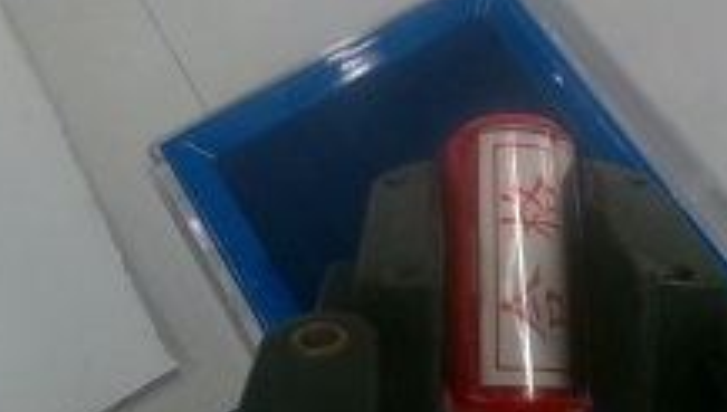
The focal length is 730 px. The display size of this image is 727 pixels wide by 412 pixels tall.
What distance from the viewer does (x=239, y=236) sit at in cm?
14.4

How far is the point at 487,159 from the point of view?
9.6cm

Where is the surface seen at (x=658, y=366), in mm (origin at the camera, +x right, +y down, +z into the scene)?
(30, 17, 73)

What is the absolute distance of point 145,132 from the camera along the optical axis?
0.560ft

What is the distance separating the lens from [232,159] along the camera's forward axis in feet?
0.49

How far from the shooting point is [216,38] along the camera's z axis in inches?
7.00

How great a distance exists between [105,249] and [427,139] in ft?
0.23

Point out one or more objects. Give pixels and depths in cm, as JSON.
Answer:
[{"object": "red cylindrical stamp", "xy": [507, 276], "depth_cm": 9.0}, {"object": "blue tray", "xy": [309, 159], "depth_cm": 14.9}]

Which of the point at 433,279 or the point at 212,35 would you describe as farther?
the point at 212,35

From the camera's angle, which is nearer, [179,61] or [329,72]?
[329,72]

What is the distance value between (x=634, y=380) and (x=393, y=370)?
25mm

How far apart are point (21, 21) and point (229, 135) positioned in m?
0.07

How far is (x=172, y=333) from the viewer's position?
0.15 meters

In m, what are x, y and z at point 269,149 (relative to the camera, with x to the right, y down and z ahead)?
(-0.018, -0.012, 0.150)

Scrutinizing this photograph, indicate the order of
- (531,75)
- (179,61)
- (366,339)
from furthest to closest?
(179,61) > (531,75) > (366,339)

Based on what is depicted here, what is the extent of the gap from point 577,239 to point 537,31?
2.89 inches

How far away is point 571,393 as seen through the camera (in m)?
0.09

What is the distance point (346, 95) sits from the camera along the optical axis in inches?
6.03
